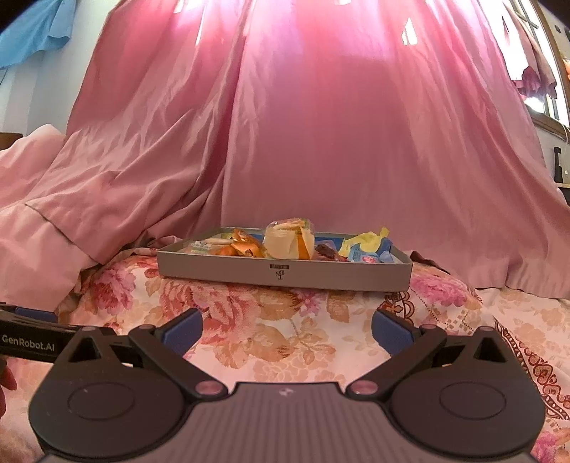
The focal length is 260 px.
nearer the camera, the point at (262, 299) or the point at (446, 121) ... The point at (262, 299)
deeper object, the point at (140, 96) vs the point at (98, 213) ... The point at (140, 96)
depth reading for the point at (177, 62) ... 56.6 centimetres
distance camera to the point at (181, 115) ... 60.4 centimetres
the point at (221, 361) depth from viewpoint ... 27.8 centimetres
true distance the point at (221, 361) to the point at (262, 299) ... 9.9 centimetres
